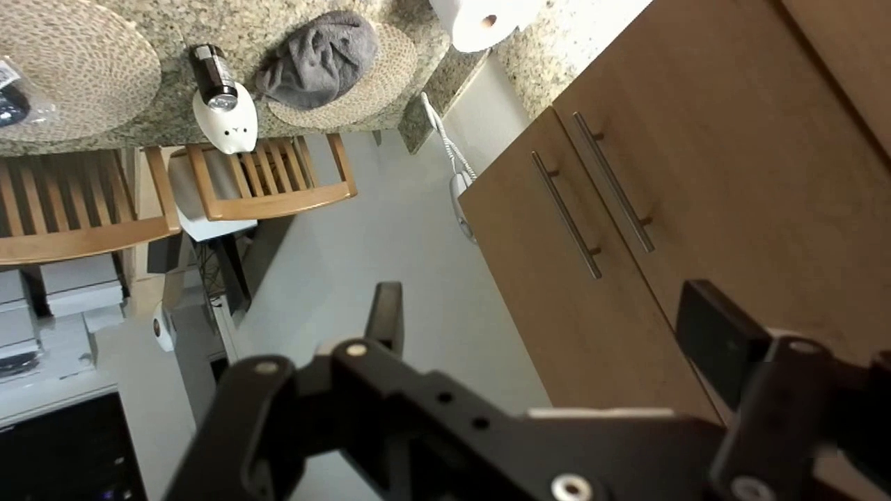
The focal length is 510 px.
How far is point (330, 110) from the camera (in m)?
1.33
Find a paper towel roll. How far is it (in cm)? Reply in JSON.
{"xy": [477, 21], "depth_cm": 100.2}
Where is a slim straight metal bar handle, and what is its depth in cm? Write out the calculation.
Location: (592, 138)
Edges: (580, 114), (653, 250)
Size in the image = sqrt((653 - 580)**2 + (250 - 114)**2) = 154 px
Physical size ~ 19.8 cm
Depth = focal length * physical size / size in the image = 510 * 19.8 / 154 = 65.6 cm
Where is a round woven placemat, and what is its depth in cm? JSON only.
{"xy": [85, 56], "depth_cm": 89.1}
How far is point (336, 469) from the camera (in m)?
2.81
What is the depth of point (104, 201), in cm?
138.0
